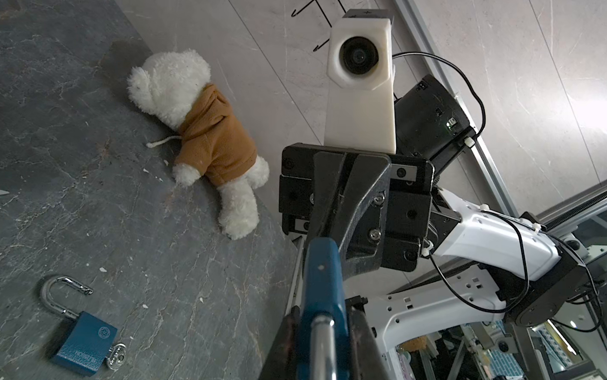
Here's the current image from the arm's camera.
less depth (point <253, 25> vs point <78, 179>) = Point <78, 179>
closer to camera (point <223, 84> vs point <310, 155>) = Point <310, 155>
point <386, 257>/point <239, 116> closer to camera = Point <386, 257>
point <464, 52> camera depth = 0.565 m
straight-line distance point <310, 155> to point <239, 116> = 0.540 m
